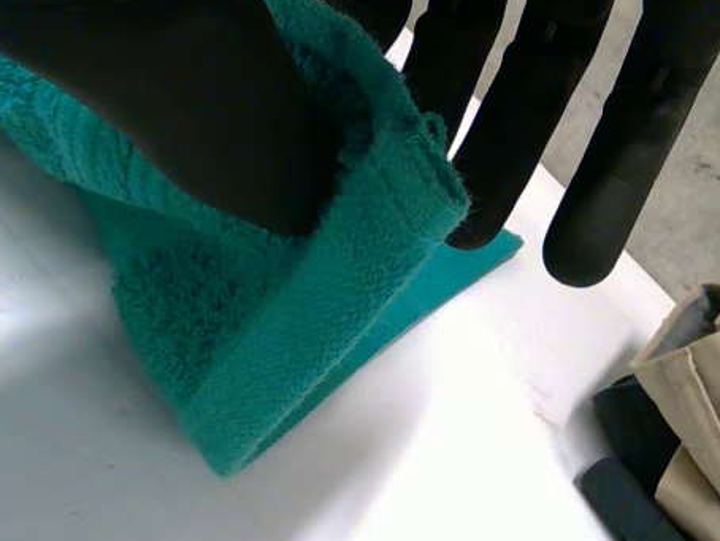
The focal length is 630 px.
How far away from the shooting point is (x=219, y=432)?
14.8 centimetres

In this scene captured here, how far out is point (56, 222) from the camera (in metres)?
0.191

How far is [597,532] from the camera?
257 millimetres

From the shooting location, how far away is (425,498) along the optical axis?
210 millimetres

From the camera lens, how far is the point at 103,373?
0.551 feet

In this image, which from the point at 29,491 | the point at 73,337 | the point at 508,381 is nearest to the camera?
the point at 29,491

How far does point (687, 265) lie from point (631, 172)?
1.785 feet

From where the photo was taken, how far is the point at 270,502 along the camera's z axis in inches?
6.84

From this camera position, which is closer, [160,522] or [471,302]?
[160,522]

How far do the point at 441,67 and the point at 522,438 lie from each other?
0.181 metres

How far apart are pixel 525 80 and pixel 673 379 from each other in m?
0.154

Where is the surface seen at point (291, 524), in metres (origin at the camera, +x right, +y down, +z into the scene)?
(-0.019, 0.070, 0.173)

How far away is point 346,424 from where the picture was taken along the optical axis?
0.692 feet

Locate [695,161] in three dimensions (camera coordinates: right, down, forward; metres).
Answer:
(0.317, -0.104, 0.574)

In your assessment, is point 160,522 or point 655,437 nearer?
point 160,522

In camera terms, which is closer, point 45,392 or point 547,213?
point 45,392

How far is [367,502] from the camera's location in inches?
7.66

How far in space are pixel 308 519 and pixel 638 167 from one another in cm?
12.7

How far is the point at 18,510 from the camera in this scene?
0.135 metres

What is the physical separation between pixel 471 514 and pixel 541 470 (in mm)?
58

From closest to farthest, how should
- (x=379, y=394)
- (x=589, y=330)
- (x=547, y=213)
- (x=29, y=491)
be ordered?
(x=29, y=491) → (x=379, y=394) → (x=589, y=330) → (x=547, y=213)

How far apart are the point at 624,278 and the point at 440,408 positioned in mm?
363

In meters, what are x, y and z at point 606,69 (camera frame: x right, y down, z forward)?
(0.237, -0.194, 0.587)
